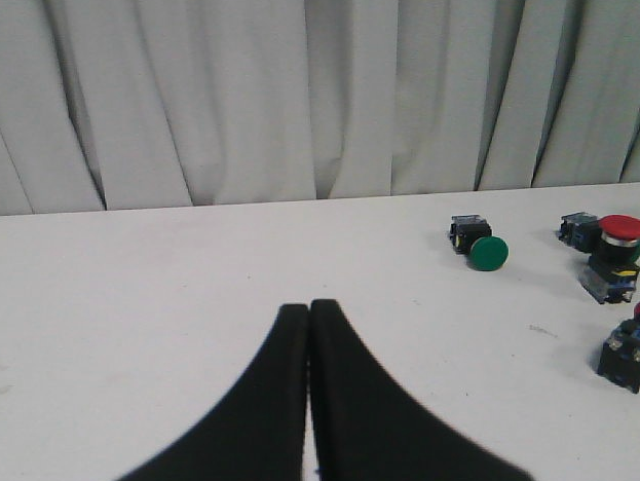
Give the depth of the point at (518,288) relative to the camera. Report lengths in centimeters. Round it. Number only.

50

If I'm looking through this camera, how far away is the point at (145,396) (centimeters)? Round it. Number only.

38

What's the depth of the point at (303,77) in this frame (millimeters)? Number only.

595

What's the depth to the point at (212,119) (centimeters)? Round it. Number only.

62

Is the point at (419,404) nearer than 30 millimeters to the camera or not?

No.

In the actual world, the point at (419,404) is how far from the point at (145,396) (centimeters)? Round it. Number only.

35

